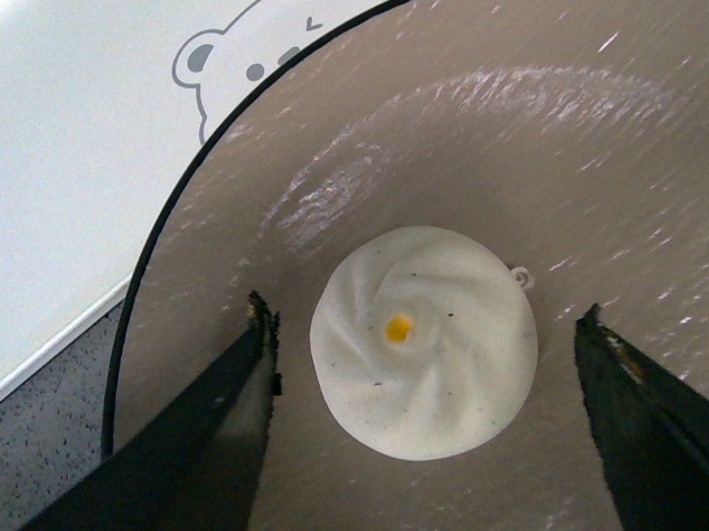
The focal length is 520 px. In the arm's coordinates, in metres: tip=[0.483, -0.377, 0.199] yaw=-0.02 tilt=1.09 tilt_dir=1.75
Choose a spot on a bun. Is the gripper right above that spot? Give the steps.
Bun: at (424, 344)
Going straight down, the gripper lands at: (439, 361)
Error right in the image ≈ -0.003 m
Error up in the image ≈ 0.004 m
Image right, in the arm's axes = (cos(yaw), sin(yaw)) = (cos(-0.02), sin(-0.02)) = (1.000, -0.020)
Image up, in the arm's axes = (-sin(yaw), cos(yaw)) = (0.020, 1.000)
Move = error right · image right + error up · image up = -0.003 · (1.000, -0.020) + 0.004 · (0.020, 1.000) = (-0.003, 0.004) m
Target = tip + move = (0.483, -0.377) + (-0.003, 0.004) = (0.480, -0.373) m
Length of the move = √((-0.003)² + 0.004²) = 0.005 m
Lined up (within 0.02 m)? 0.005 < 0.02, so yes
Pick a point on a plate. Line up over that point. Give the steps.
Plate: at (609, 141)
Going straight down, the gripper lands at: (439, 361)
Error right in the image ≈ 0.049 m
Error up in the image ≈ 0.063 m
Image right, in the arm's axes = (cos(yaw), sin(yaw)) = (cos(-0.02), sin(-0.02)) = (1.000, -0.020)
Image up, in the arm's axes = (-sin(yaw), cos(yaw)) = (0.020, 1.000)
Move = error right · image right + error up · image up = 0.049 · (1.000, -0.020) + 0.063 · (0.020, 1.000) = (0.050, 0.062) m
Target = tip + move = (0.483, -0.377) + (0.050, 0.062) = (0.533, -0.315) m
Length of the move = √(0.050² + 0.062²) = 0.080 m
Lined up to begin with (within 0.02 m)? 0.080 ≥ 0.02, so no
